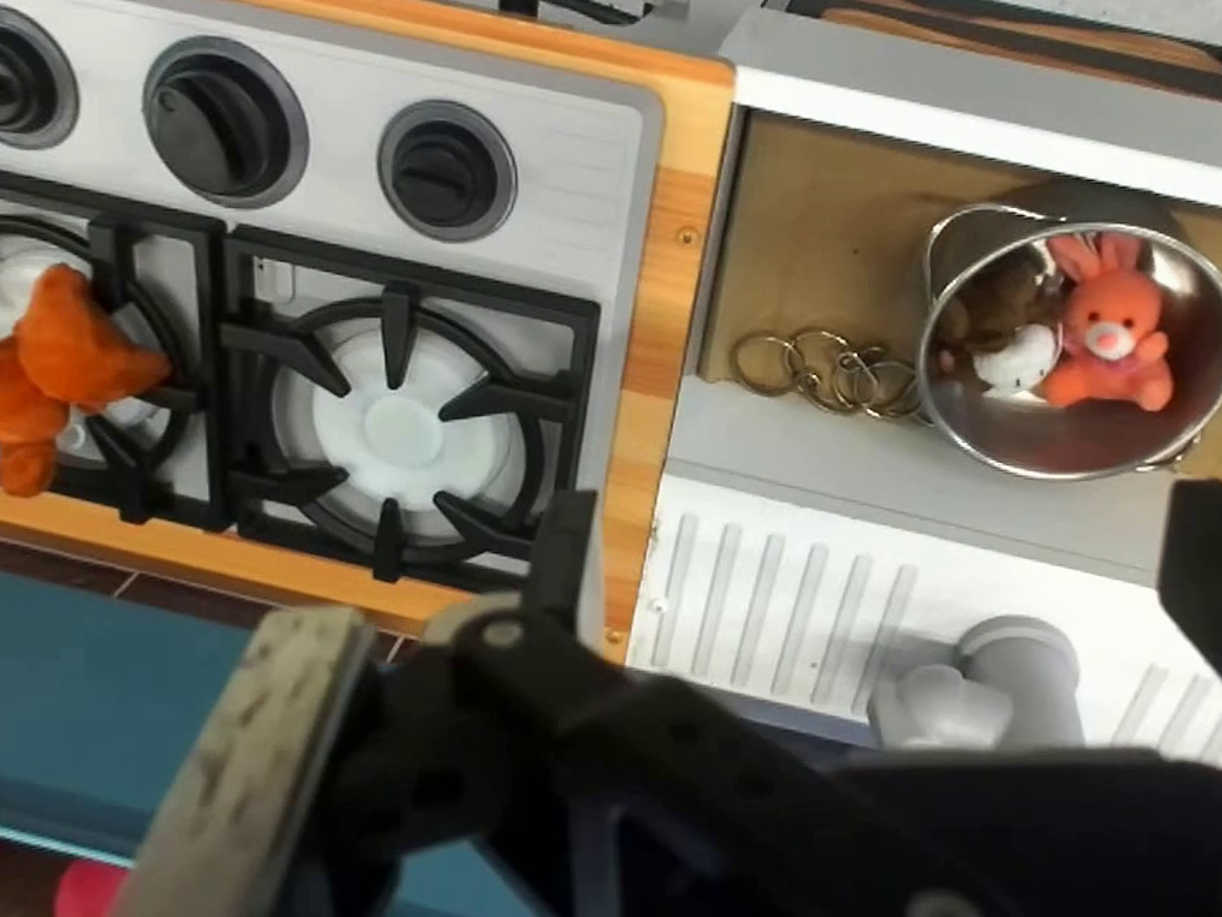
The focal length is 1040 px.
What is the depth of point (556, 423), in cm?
38.7
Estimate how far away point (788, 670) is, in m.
0.46
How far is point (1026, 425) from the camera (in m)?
0.44
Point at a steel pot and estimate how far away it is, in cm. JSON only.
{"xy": [1205, 338], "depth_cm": 40.6}
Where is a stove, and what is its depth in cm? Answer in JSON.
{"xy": [583, 170], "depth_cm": 34.6}
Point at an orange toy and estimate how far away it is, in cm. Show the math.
Location: (81, 350)
Edge pixels: (37, 389), (111, 318)
Size in the image = √((111 - 37)² + (389 - 318)²) = 103 px
True size ≈ 3.5 cm
Distance from the camera = focal length · true size / size in the image = 1040 · 3.5 / 103 = 35.3 cm
